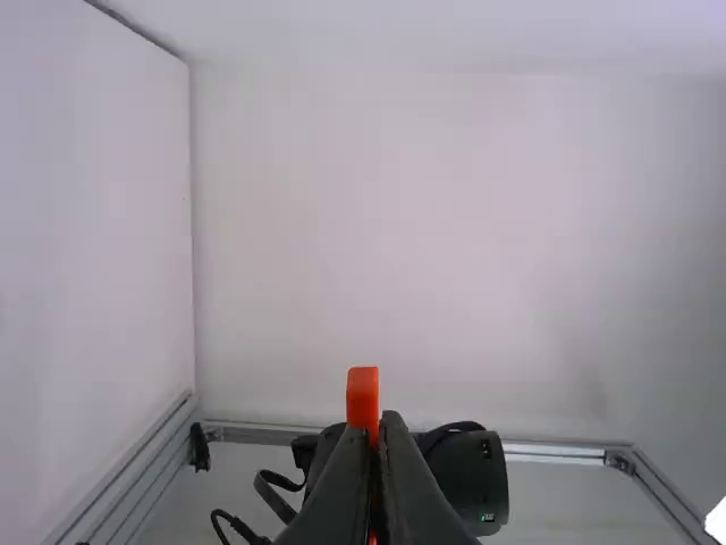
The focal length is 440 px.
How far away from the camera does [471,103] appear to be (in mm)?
881

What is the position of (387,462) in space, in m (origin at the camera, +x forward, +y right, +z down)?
(0.071, 0.002, 0.030)

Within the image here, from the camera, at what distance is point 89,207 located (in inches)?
23.53

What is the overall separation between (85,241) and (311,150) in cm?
46.0

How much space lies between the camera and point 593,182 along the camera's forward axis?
0.903m

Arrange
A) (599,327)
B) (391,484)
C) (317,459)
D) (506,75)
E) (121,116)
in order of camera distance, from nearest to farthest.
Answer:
(391,484) → (317,459) → (121,116) → (506,75) → (599,327)

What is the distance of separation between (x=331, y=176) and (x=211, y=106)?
11.15 inches

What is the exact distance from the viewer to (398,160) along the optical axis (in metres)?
0.906

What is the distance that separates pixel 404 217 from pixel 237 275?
1.250 ft

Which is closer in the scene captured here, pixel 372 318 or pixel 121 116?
pixel 121 116

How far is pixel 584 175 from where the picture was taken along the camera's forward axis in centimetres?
90.1

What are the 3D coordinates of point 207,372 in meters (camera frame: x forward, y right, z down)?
(1.004, -0.377, 0.218)

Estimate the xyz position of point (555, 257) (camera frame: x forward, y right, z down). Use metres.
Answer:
(0.932, 0.385, -0.042)

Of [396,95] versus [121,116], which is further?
[396,95]

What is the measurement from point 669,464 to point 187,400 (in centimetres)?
109.2

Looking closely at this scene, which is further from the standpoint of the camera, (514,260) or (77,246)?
(514,260)

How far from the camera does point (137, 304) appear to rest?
73.7 cm

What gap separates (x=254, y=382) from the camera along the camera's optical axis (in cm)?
100.6

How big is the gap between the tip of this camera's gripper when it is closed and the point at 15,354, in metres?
0.561

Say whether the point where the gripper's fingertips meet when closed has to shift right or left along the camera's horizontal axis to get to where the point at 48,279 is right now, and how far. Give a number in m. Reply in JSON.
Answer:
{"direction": "left", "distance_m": 0.392}

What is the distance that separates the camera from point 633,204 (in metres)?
0.910

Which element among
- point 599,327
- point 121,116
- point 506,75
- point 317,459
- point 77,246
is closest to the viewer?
point 317,459

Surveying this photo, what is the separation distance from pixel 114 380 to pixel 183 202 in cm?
38.0

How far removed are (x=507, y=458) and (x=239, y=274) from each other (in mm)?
711

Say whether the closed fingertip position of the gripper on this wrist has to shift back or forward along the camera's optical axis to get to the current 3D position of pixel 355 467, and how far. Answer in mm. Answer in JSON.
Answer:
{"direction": "back", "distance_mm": 25}

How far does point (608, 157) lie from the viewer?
2.934 ft

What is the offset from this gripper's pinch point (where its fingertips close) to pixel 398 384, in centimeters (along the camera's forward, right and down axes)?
(90.1, 5.8, 20.7)
